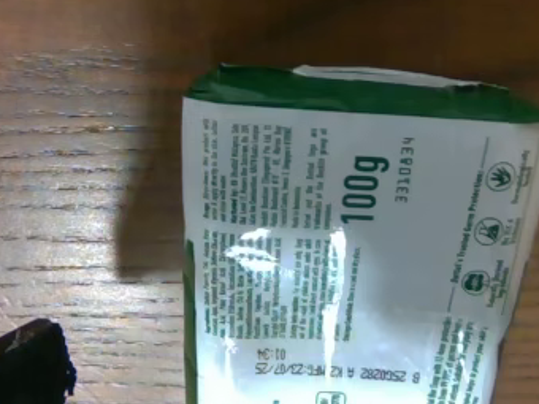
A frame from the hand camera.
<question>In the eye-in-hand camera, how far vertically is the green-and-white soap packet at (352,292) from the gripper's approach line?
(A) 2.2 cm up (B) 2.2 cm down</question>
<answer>(A)</answer>
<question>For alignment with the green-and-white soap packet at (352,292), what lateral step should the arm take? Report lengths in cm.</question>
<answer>0.8 cm right</answer>
